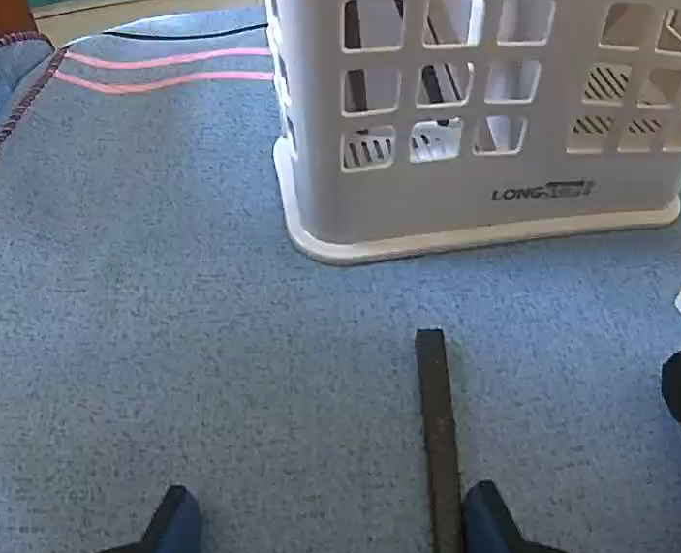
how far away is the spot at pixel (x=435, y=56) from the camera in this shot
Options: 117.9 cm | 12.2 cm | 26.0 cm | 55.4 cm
12.2 cm
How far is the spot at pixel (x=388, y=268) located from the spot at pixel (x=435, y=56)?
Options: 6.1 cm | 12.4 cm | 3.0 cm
6.1 cm
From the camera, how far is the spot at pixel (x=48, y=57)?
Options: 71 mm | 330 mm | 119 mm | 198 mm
198 mm
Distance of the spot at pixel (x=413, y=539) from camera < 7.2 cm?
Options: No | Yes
No
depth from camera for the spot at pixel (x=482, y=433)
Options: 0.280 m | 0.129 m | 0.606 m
0.129 m
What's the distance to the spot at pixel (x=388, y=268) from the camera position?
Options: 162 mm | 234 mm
162 mm
